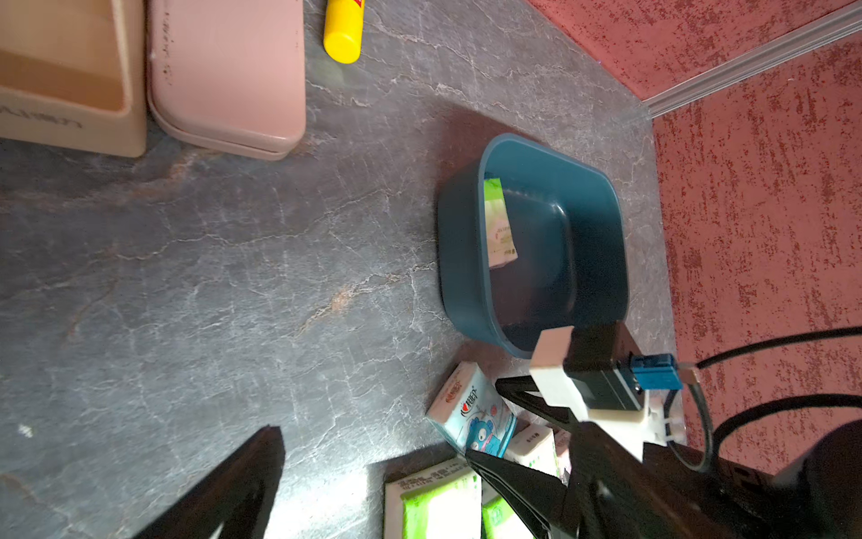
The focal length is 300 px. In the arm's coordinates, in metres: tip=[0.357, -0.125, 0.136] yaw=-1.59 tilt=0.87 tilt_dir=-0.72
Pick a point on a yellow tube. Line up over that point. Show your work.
Yellow tube: pixel (342, 30)
Spot straight below the gripper: (309, 377)
Gap right in the picture ≈ 0.002 m
Gap up in the picture ≈ 0.215 m
Picture right, in the arm's axes = (cos(yaw), sin(yaw)) = (cos(-1.59), sin(-1.59)) = (-0.019, -1.000)
Picture up, in the arm's axes = (-sin(yaw), cos(yaw)) = (1.000, -0.019)
Move = gap right · picture right + gap up · picture up = 0.002 · (-0.019, -1.000) + 0.215 · (1.000, -0.019) = (0.215, -0.006) m
New position = tip + move = (0.357, -0.125) + (0.215, -0.006) = (0.572, -0.131) m
Distance to move = √(0.215² + (-0.006)²) = 0.215 m
Already lined up (within 0.02 m)? 0.215 ≥ 0.02, so no
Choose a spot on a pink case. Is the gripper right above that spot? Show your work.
Pink case: pixel (226, 86)
Spot straight below the gripper: (309, 377)
Gap right in the picture ≈ -0.059 m
Gap up in the picture ≈ 0.145 m
Picture right, in the arm's axes = (cos(yaw), sin(yaw)) = (cos(-1.59), sin(-1.59)) = (-0.019, -1.000)
Picture up, in the arm's axes = (-sin(yaw), cos(yaw)) = (1.000, -0.019)
Move = gap right · picture right + gap up · picture up = -0.059 · (-0.019, -1.000) + 0.145 · (1.000, -0.019) = (0.146, 0.056) m
New position = tip + move = (0.357, -0.125) + (0.146, 0.056) = (0.503, -0.069) m
Distance to move = √(0.146² + 0.056²) = 0.156 m
Lined up (within 0.02 m)? 0.156 ≥ 0.02, so no
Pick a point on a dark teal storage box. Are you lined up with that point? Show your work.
Dark teal storage box: pixel (564, 285)
Spot straight below the gripper: (309, 377)
Gap right in the picture ≈ 0.306 m
Gap up in the picture ≈ 0.073 m
Picture right, in the arm's axes = (cos(yaw), sin(yaw)) = (cos(-1.59), sin(-1.59)) = (-0.019, -1.000)
Picture up, in the arm's axes = (-sin(yaw), cos(yaw)) = (1.000, -0.019)
Move = gap right · picture right + gap up · picture up = 0.306 · (-0.019, -1.000) + 0.073 · (1.000, -0.019) = (0.067, -0.307) m
New position = tip + move = (0.357, -0.125) + (0.067, -0.307) = (0.424, -0.432) m
Distance to move = √(0.067² + (-0.307)²) = 0.314 m
Lined up (within 0.02 m)? 0.314 ≥ 0.02, so no
